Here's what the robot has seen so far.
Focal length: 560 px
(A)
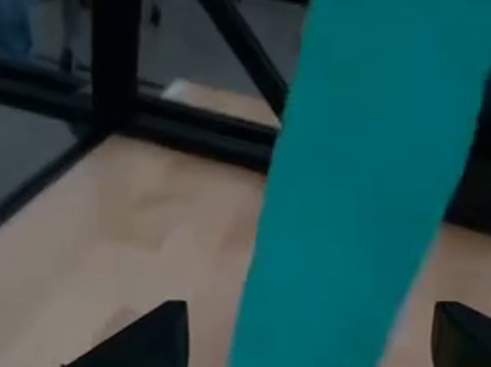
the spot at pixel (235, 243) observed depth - 17.8 inches.
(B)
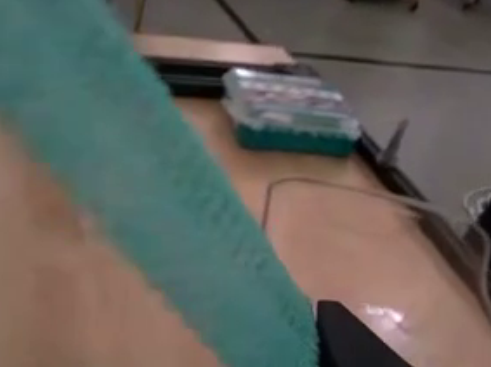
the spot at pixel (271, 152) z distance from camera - 25.8 inches.
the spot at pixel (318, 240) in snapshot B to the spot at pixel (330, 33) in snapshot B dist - 135.8 inches.
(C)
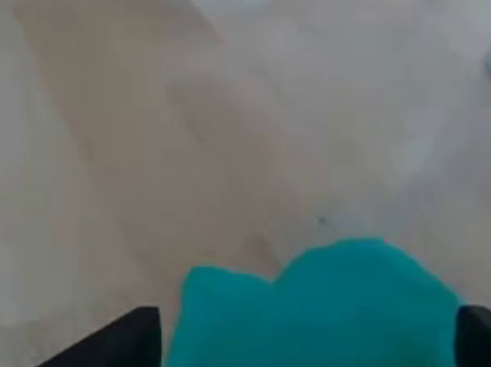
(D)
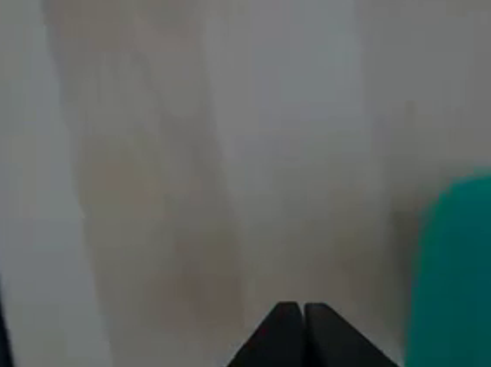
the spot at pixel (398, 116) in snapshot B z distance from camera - 118.9 inches.
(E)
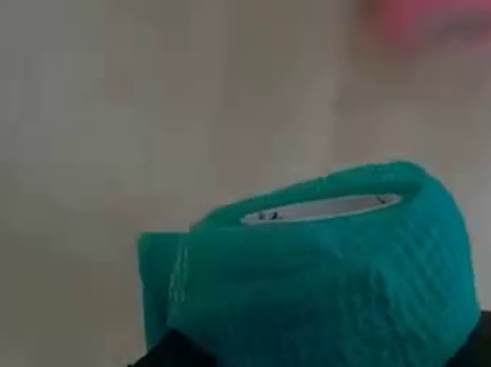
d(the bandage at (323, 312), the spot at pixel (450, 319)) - 0.8 inches.
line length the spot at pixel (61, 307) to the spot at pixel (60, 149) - 1.8 inches.
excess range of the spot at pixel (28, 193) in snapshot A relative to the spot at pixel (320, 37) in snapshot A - 15.8 inches.
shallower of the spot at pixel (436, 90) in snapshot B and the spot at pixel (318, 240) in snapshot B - The spot at pixel (318, 240) in snapshot B.
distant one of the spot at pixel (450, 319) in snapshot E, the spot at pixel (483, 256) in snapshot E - The spot at pixel (483, 256) in snapshot E.
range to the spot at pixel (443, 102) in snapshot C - 10.3 inches.
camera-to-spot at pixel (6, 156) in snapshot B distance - 20.9 inches.
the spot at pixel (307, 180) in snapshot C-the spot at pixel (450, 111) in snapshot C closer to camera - The spot at pixel (307, 180) in snapshot C.
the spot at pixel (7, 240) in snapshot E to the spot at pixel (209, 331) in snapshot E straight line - 3.9 inches.
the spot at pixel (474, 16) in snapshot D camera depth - 5.8 inches.
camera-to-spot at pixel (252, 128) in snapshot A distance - 23.4 inches.
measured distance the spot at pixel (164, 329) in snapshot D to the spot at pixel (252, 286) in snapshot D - 1.2 inches.
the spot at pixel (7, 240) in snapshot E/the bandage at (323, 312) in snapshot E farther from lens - The spot at pixel (7, 240) in snapshot E.
